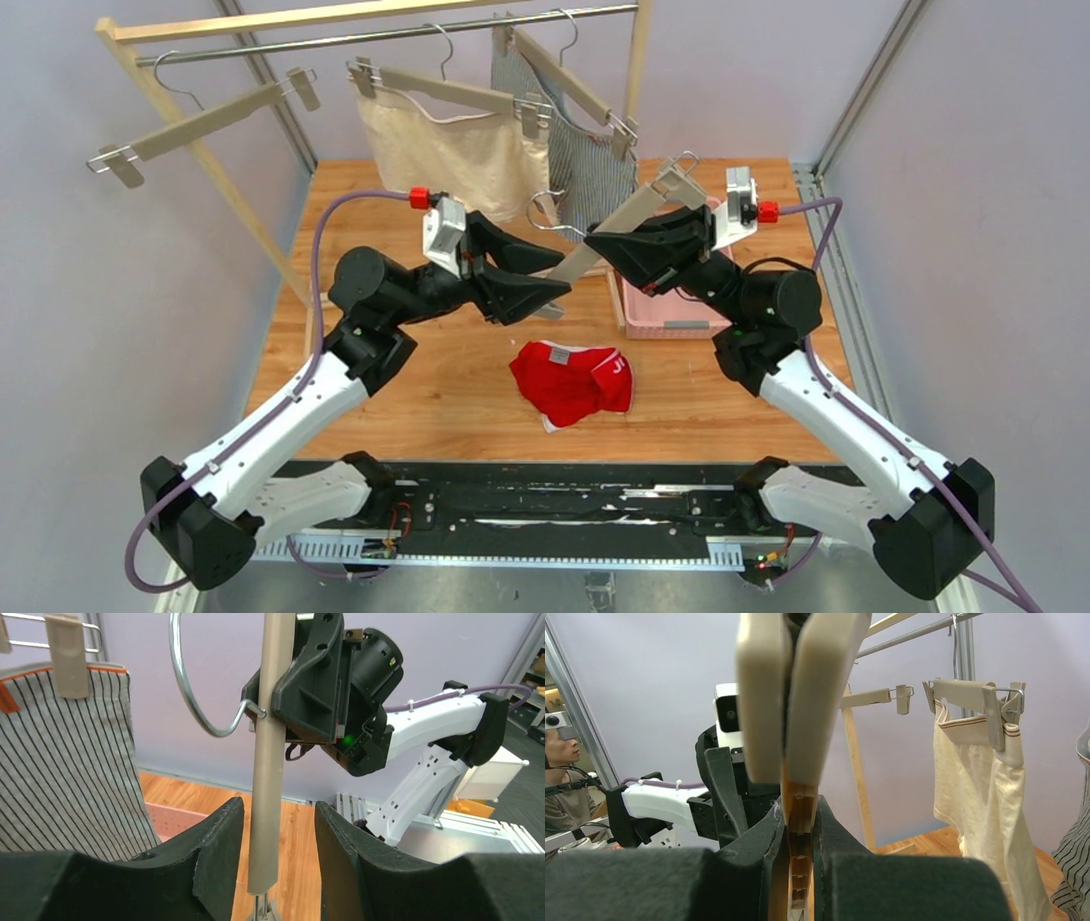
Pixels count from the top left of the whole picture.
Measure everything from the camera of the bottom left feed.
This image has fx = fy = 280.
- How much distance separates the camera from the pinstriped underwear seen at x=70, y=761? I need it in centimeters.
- around 22.3 centimeters
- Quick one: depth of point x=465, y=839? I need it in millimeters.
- around 767 millimeters
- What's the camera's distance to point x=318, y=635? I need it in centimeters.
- around 19.8 centimeters
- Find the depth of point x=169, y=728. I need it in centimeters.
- around 85.5 centimeters
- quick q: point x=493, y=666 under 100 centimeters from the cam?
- yes
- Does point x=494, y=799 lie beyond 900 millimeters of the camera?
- yes
